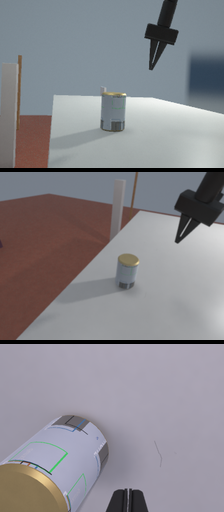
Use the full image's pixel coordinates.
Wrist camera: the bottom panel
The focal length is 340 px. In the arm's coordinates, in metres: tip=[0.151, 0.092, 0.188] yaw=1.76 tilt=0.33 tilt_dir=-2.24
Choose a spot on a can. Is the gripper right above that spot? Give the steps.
Can: at (46, 479)
Spot straight below the gripper: (182, 378)
Offset right in the picture ≈ -0.086 m
Offset up in the picture ≈ -0.056 m
Picture right, in the arm's axes = (cos(yaw), sin(yaw)) = (cos(1.76), sin(1.76)) = (-0.188, 0.982)
Picture up, in the arm's axes = (-sin(yaw), cos(yaw)) = (-0.982, -0.188)
Move = offset right × picture right + offset up × picture up = -0.086 × (-0.188, 0.982) + (-0.056) × (-0.982, -0.188) = (0.071, -0.074) m
Goal = tip + move = (0.151, 0.092) + (0.071, -0.074) = (0.222, 0.018) m
Distance to move = √(0.071² + (-0.074)²) = 0.103 m
Lined up (within 0.02 m)? 0.103 ≥ 0.02, so no
